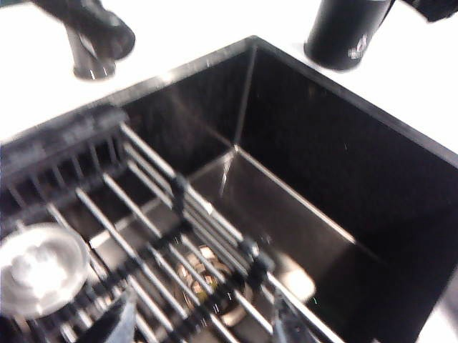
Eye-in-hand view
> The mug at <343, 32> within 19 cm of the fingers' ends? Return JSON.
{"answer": false}
